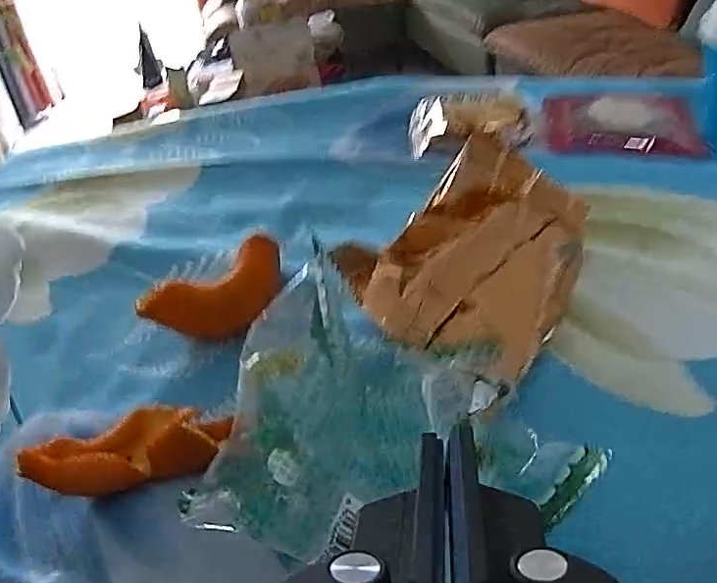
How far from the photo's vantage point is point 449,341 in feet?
0.567

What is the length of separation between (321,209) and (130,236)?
103 millimetres

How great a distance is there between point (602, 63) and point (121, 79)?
3.206 m

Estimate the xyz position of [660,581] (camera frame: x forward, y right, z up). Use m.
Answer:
(0.117, 0.070, -0.069)

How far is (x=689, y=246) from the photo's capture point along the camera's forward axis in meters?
0.207

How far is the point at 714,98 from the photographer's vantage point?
0.245 m

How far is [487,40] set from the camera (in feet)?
5.338

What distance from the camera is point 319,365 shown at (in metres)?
0.138

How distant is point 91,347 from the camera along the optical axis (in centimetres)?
23.3

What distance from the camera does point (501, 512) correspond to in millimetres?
89

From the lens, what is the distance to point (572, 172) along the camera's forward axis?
0.855 ft

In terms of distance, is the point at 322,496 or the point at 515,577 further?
the point at 322,496

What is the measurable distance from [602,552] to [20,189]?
42.9 centimetres

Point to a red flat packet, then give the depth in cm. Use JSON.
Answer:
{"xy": [622, 124], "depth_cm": 28.3}

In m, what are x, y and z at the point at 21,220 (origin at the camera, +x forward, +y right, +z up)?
(0.336, -0.215, 0.045)

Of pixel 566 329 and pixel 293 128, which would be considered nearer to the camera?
pixel 566 329

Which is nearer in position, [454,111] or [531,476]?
[531,476]

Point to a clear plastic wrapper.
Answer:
(328, 438)

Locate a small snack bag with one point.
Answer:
[470,119]

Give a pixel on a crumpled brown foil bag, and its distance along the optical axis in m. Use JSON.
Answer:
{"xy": [485, 261], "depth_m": 0.189}

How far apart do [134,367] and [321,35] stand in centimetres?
113.5
